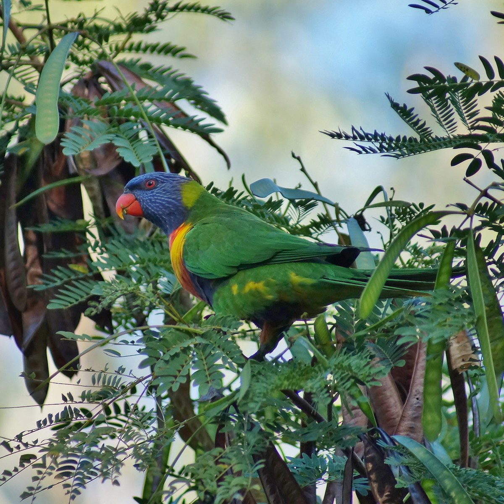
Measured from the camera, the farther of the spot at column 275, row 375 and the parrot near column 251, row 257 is the parrot near column 251, row 257.
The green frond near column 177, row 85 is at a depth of 732mm.
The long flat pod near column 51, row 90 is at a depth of 572mm.
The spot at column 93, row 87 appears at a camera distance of 773mm.
